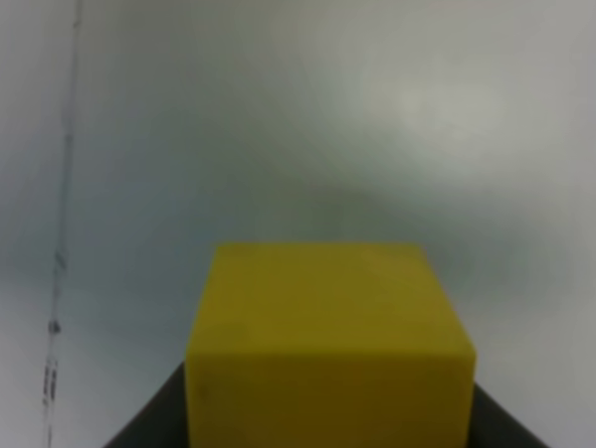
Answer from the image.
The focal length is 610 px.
| viewer distance to pixel (582,432) | 16.4 centimetres |
| pixel (75,398) camera distance | 16.3 centimetres |
| lens-to-pixel (39,29) distance | 13.4 centimetres |
